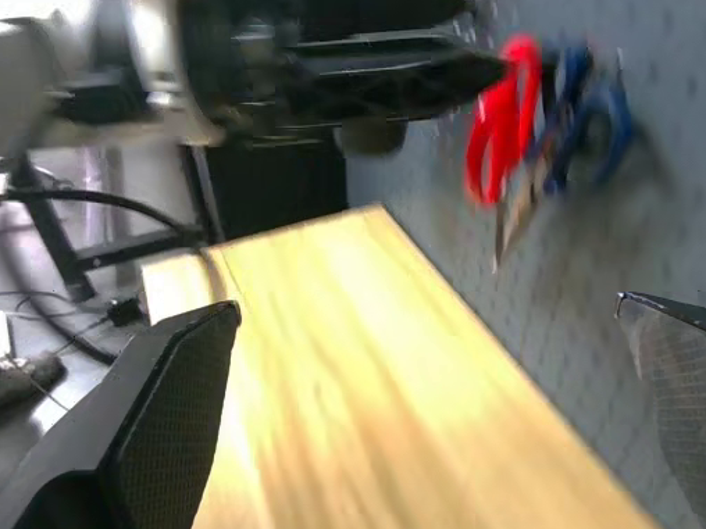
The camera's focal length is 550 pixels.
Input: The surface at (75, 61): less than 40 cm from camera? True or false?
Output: True
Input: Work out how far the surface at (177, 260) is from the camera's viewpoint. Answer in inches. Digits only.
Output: 24.7
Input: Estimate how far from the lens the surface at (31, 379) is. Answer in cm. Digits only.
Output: 128.7
